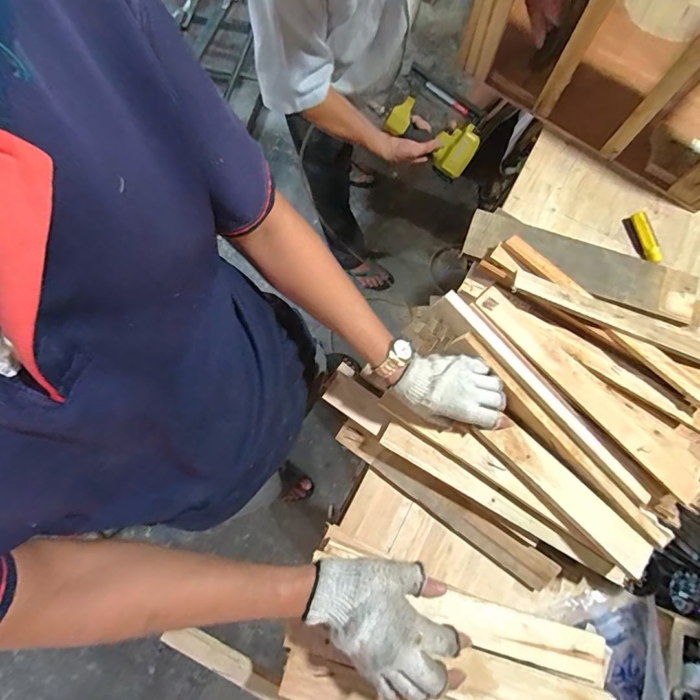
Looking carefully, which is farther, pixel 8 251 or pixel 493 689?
pixel 493 689

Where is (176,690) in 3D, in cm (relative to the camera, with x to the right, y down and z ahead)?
(-53.0, 104.3, 121.5)

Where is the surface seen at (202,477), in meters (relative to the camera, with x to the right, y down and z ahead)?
(-0.143, 0.124, 0.385)

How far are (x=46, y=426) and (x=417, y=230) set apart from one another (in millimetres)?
1474

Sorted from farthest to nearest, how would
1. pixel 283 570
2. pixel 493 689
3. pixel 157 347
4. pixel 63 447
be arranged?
pixel 493 689 → pixel 283 570 → pixel 157 347 → pixel 63 447

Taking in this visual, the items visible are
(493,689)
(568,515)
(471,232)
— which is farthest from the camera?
(471,232)

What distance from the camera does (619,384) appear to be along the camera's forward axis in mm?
562

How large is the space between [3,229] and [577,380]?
58.8cm

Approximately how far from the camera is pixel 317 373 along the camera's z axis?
0.676 m

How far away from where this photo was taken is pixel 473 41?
0.760m

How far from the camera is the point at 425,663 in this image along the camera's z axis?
0.375 m

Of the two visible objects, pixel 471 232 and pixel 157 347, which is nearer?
pixel 157 347

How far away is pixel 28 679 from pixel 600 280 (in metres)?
1.771

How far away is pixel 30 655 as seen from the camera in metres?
1.157

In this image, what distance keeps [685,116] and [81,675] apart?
2.038 meters

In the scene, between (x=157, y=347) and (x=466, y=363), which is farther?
(x=466, y=363)

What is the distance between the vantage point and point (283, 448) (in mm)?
552

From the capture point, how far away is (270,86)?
728 mm

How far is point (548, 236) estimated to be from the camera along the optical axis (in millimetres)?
658

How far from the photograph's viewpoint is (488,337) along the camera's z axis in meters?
0.524

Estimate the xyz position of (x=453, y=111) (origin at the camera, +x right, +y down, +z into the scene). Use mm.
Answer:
(210, -486, 809)

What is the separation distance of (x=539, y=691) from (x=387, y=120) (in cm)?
97.3

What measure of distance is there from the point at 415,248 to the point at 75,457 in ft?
4.581
